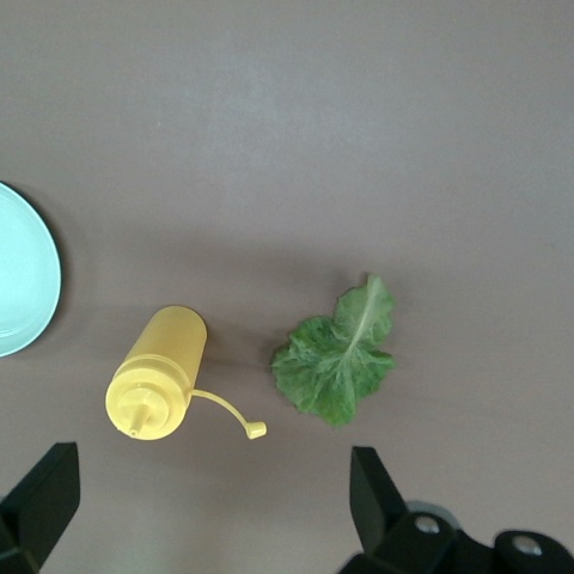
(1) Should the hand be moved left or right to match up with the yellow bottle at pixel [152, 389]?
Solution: left
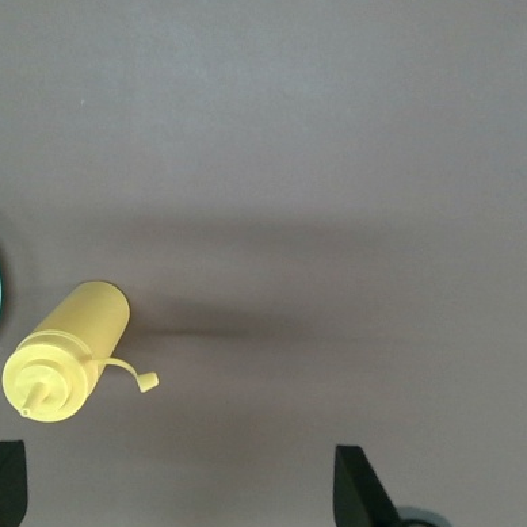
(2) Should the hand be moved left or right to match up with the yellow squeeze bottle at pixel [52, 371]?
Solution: left
